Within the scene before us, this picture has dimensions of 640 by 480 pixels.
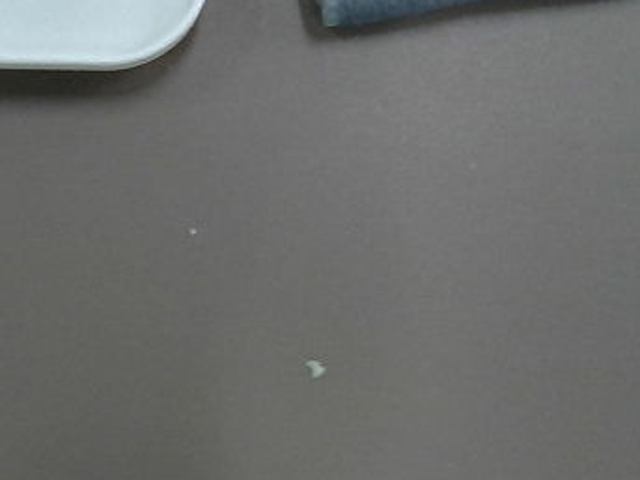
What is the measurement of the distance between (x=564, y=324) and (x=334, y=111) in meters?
0.101

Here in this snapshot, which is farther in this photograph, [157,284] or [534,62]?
[534,62]

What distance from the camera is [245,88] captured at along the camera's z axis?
29.1 cm

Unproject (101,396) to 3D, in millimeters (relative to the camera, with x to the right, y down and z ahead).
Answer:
(-70, 51, 272)

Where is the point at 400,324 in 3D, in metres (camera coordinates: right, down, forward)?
(0.026, 0.027, 0.284)

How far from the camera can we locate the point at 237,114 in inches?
11.40

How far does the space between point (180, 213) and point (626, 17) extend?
0.539ft

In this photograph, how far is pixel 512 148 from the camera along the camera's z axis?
0.296 meters

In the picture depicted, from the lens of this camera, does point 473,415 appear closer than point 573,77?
Yes

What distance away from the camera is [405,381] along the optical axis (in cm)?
28.1

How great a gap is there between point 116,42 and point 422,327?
13.9cm

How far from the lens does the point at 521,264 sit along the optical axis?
291mm

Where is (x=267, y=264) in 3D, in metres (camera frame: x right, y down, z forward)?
(-0.017, 0.008, 0.283)

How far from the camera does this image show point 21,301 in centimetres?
27.4

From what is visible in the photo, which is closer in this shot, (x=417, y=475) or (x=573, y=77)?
(x=417, y=475)

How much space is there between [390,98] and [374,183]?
0.030 m

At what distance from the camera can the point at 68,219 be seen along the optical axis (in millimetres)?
279

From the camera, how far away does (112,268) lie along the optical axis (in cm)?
27.8

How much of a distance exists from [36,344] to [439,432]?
13.2 centimetres

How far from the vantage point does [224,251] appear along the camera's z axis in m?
0.282

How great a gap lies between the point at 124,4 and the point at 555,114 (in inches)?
5.89
